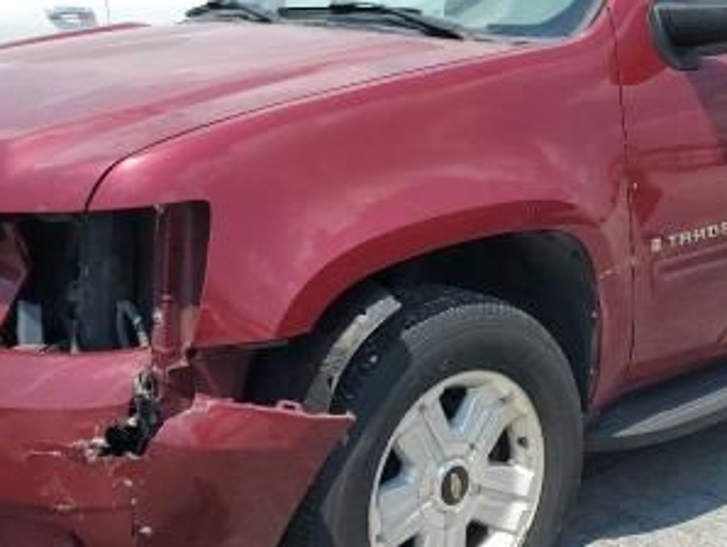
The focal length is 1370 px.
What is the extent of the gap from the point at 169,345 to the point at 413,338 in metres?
0.56

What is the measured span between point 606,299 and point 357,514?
2.97ft

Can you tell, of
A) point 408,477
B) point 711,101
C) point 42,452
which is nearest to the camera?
point 42,452

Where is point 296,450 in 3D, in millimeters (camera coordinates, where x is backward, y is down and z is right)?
(-2612, 335, -126)

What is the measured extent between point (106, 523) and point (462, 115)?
3.78 ft

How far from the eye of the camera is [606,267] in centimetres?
332

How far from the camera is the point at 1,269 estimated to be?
271 cm

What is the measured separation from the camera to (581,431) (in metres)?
3.31

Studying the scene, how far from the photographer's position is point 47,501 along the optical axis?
101 inches

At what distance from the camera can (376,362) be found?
9.25ft

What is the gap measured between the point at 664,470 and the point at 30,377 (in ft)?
7.87

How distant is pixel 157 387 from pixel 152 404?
0.04 m

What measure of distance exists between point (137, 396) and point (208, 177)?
425 millimetres

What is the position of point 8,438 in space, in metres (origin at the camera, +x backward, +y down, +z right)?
(-2.53, 0.30, -0.64)

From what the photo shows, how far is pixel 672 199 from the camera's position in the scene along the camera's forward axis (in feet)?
11.3

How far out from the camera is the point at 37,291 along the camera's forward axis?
8.94 ft

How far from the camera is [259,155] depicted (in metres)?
2.65

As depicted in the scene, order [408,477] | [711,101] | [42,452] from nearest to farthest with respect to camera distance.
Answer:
[42,452] → [408,477] → [711,101]

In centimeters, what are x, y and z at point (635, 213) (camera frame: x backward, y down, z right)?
(-337, -15, 68)

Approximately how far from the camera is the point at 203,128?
2.66 metres

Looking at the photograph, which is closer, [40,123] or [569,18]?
[40,123]

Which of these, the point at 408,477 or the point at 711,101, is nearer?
the point at 408,477

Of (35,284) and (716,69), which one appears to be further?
(716,69)
